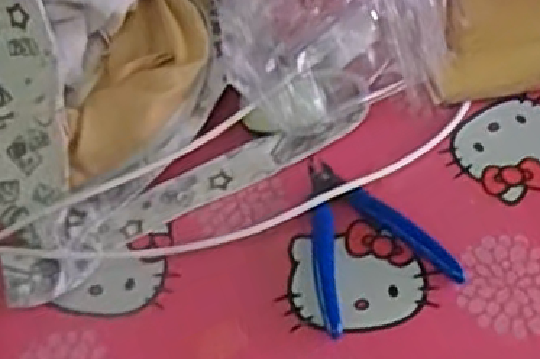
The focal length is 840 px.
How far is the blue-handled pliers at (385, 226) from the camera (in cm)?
50.6
